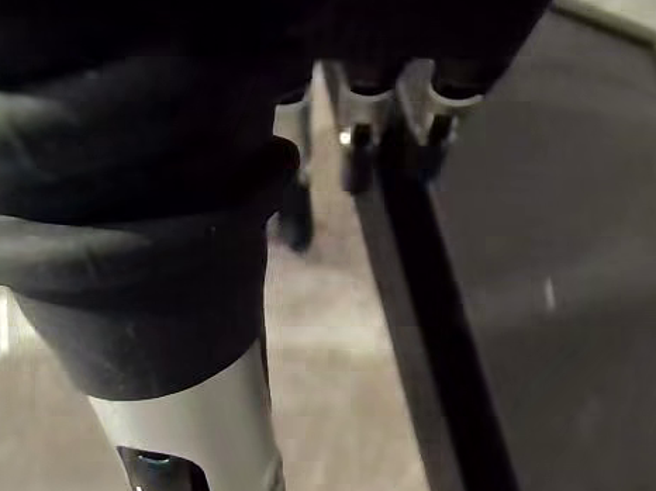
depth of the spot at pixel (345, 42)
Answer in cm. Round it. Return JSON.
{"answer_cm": 7}
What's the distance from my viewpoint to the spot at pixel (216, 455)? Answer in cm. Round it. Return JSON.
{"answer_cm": 8}
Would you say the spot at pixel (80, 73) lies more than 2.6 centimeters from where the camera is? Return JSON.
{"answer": true}
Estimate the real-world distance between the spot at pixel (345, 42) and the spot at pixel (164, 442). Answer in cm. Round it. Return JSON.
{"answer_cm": 7}
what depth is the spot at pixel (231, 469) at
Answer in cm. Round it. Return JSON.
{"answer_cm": 8}
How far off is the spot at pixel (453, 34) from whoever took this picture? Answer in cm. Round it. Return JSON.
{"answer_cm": 8}
